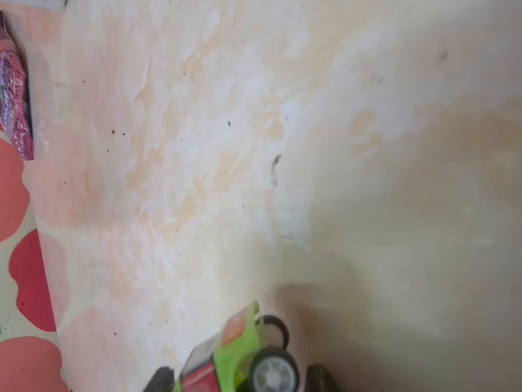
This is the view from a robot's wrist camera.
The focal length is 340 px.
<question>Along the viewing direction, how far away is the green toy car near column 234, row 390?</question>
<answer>78 mm.</answer>
